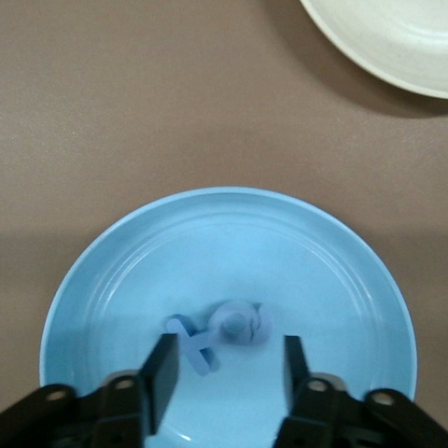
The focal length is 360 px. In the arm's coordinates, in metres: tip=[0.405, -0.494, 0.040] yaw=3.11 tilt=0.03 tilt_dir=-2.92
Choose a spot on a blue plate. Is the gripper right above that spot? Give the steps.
Blue plate: pixel (199, 249)
Going straight down, the gripper lands at: (232, 334)
Offset right in the image ≈ -0.018 m
Offset up in the image ≈ 0.047 m
Image right, in the arm's axes = (cos(yaw), sin(yaw)) = (cos(3.11), sin(3.11)) = (-1.000, 0.032)
Image up, in the arm's axes = (-sin(yaw), cos(yaw)) = (-0.032, -1.000)
Move = offset right × image right + offset up × image up = -0.018 × (-1.000, 0.032) + 0.047 × (-0.032, -1.000) = (0.016, -0.048) m
Target = tip + move = (0.405, -0.494) + (0.016, -0.048) = (0.421, -0.542) m
Distance to move = √(0.016² + (-0.048)²) = 0.051 m
Lined up (within 0.02 m)? 0.051 ≥ 0.02, so no
